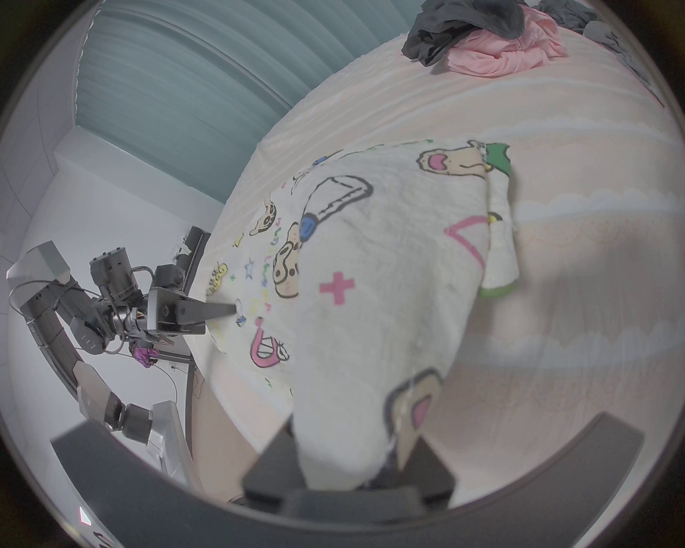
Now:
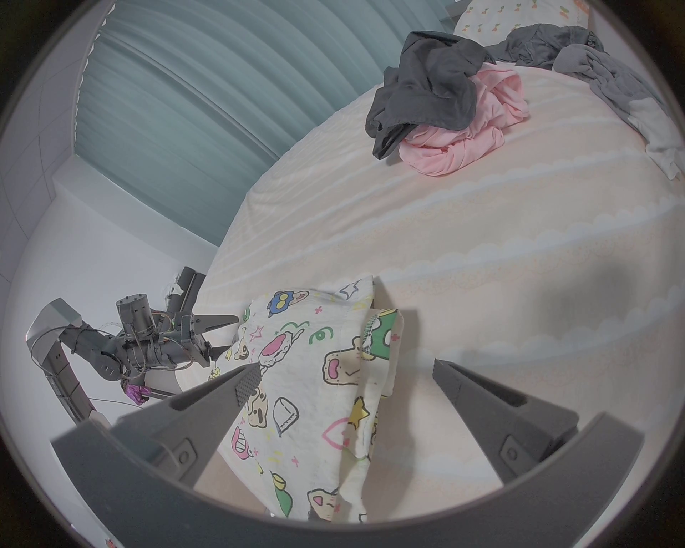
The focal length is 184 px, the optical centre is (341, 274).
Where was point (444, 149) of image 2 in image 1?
[497, 55]
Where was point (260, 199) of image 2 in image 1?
[275, 140]
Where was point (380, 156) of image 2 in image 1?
[427, 63]
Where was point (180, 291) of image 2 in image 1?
[188, 251]
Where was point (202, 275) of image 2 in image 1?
[210, 233]
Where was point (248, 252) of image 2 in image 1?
[263, 183]
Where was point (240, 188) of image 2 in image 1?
[250, 142]
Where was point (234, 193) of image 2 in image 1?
[244, 148]
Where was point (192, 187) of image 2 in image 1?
[200, 143]
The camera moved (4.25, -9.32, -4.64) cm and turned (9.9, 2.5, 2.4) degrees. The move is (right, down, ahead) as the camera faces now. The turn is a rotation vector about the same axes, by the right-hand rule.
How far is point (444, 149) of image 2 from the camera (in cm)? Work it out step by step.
Same point in image 1: (497, 55)
Lens distortion: too large to triangulate
Depth by eye ≈ 17.8 cm
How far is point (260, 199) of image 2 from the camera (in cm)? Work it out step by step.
Same point in image 1: (275, 140)
Lens distortion: too large to triangulate
Depth by eye ≈ 80.6 cm
